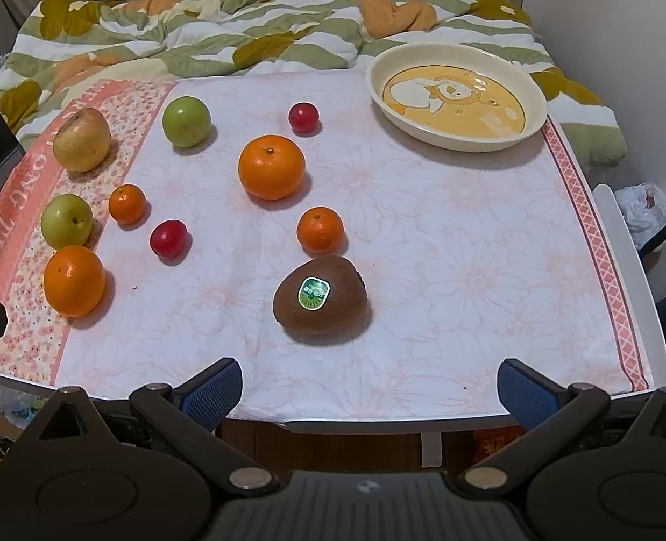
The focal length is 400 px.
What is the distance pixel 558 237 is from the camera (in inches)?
12.40

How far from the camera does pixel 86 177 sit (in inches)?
15.32

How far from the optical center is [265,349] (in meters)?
0.28

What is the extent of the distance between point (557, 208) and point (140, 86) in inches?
21.78

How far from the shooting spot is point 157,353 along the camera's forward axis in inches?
10.90

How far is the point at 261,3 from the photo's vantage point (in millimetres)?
1007

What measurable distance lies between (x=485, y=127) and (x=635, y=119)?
664 mm

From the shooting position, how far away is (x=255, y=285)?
0.31 m

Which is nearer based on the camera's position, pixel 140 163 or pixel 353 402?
pixel 353 402

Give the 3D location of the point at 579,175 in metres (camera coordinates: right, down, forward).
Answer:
(0.242, -0.095, 0.336)

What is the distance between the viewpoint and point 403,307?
0.957 feet

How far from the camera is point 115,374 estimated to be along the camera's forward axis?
0.878 feet

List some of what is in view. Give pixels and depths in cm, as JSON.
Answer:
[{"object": "kiwi", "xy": [321, 302], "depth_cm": 25.5}, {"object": "plate", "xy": [377, 90], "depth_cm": 39.9}]

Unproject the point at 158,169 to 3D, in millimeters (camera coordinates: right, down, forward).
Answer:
(-184, -104, 383)

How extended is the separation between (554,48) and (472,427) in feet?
4.15

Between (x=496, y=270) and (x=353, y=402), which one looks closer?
(x=353, y=402)

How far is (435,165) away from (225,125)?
0.23m

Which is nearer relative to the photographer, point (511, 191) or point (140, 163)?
point (511, 191)
